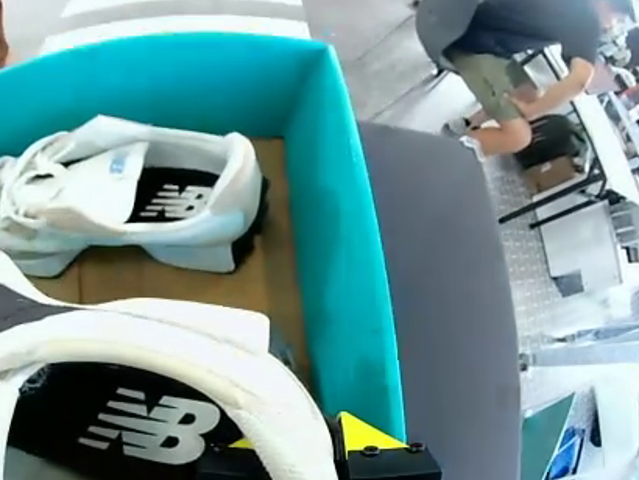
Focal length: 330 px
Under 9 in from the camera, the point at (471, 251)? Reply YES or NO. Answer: NO.
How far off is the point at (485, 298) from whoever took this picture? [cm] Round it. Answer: It's roughly 39 cm from the lens.
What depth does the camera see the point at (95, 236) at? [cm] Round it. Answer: It's 17 cm away.
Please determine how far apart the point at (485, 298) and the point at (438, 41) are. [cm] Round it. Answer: I get 113 cm.
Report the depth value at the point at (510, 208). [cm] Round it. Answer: I'd estimate 169 cm.
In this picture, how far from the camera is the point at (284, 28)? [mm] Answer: Around 1526 mm.
